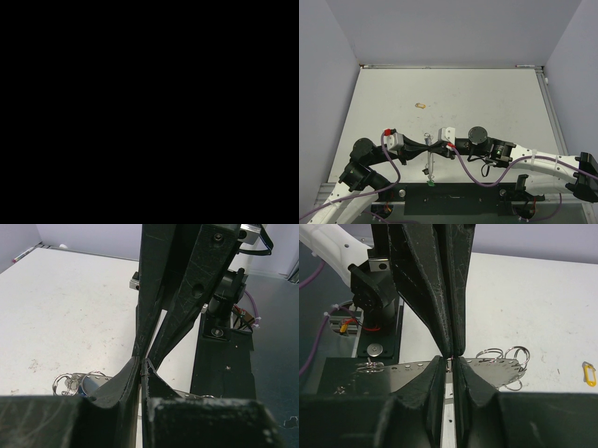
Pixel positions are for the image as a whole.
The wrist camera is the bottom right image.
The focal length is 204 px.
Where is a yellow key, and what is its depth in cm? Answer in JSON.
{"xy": [589, 374], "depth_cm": 45.3}
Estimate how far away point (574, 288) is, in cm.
60.8
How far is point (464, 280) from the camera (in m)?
0.124
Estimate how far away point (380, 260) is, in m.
0.154
